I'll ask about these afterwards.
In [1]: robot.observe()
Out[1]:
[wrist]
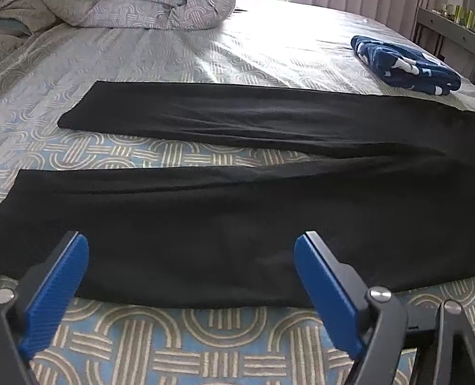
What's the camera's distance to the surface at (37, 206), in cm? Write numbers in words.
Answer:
twenty-five centimetres
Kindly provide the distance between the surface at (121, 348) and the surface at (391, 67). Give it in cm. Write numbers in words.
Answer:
sixty-seven centimetres
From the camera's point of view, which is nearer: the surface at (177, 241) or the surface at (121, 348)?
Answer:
the surface at (121, 348)
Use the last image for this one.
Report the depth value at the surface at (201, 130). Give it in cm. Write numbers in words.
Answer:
thirty-eight centimetres
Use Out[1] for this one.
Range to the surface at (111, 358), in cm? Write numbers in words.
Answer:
seventeen centimetres
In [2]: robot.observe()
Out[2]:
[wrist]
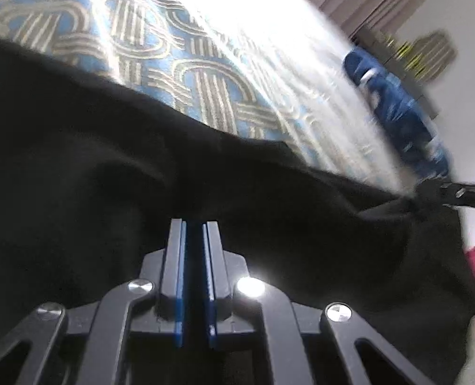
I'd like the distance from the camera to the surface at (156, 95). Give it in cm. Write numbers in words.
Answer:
fifteen centimetres
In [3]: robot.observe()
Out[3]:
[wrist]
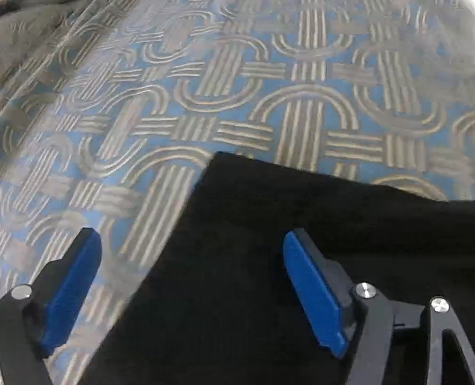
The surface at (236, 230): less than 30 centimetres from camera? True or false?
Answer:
true
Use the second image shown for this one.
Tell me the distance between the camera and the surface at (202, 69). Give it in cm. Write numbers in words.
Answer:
nineteen centimetres
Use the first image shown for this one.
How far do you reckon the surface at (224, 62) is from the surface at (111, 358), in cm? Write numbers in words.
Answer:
fifty-seven centimetres
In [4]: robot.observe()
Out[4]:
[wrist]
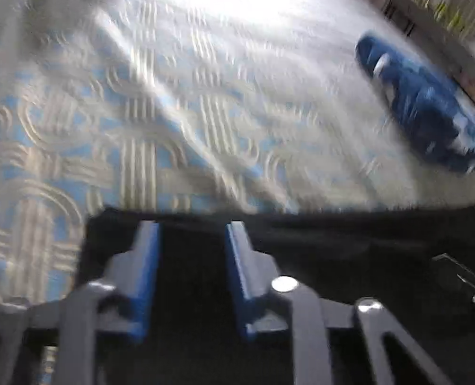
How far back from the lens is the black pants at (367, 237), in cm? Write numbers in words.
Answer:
twenty centimetres
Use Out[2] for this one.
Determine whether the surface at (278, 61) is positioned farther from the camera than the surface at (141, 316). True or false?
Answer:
true
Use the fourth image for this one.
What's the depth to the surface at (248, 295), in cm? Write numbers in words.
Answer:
eight centimetres
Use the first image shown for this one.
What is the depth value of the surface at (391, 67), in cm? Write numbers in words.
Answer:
fifty-four centimetres
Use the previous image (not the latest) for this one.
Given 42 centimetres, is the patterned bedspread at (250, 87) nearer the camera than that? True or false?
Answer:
true
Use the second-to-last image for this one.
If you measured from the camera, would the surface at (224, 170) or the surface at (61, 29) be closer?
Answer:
the surface at (224, 170)
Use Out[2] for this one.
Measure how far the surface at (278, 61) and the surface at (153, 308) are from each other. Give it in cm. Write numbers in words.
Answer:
twenty-eight centimetres
